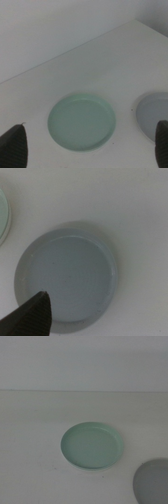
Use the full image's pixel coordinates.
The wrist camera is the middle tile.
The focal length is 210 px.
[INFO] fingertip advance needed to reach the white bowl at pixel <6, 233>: 301 millimetres
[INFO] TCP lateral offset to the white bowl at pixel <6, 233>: left 196 millimetres
